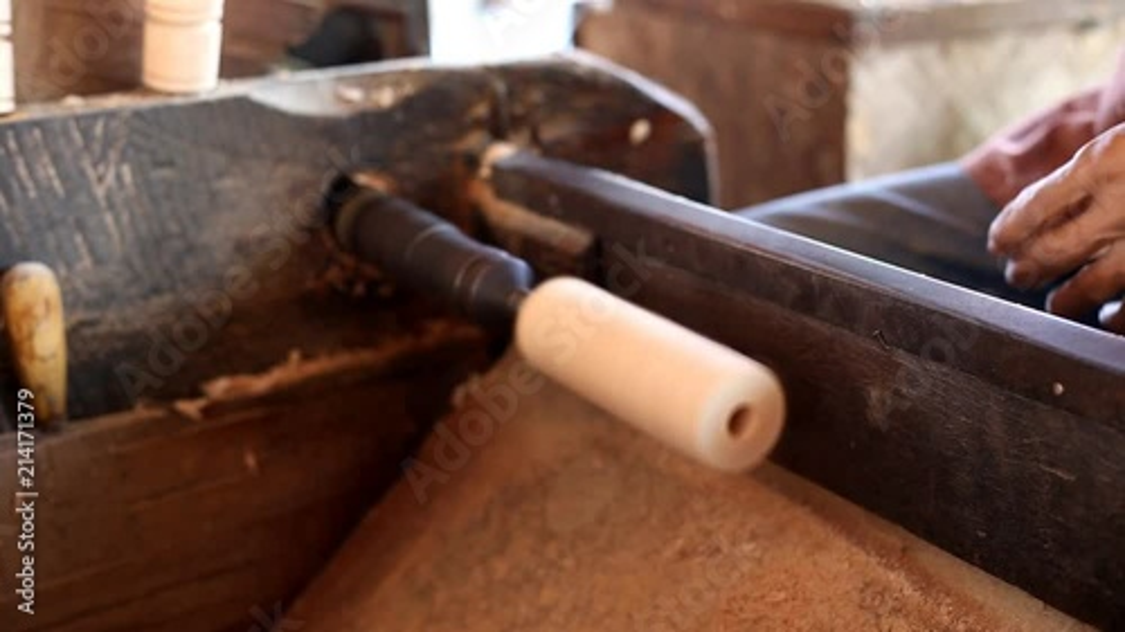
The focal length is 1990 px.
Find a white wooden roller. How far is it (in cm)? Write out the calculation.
Pixel: (653, 374)
Endpoints: (520, 307), (777, 437)
Size in pixels = √((777 − 520)² + (437 − 307)²) = 288 px
Actual size ≈ 12.5 cm
Depth = focal length × actual size / size in pixels = 1990 × 12.5 / 288 = 86.4 cm
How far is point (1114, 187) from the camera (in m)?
0.830
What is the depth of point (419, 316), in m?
1.075
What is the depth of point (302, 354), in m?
1.019
